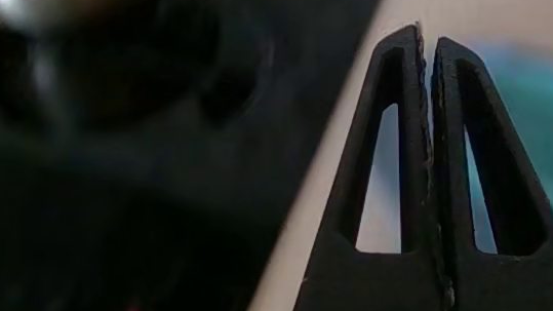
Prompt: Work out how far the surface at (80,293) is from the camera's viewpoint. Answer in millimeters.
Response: 482 mm

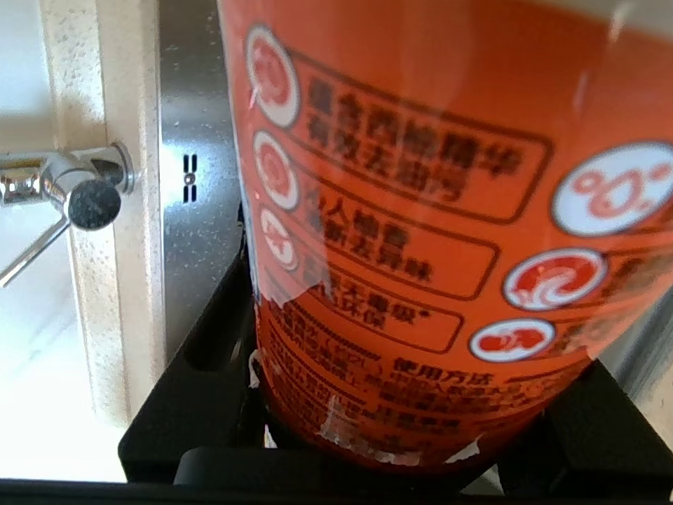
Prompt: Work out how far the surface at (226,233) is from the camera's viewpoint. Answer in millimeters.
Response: 513 mm

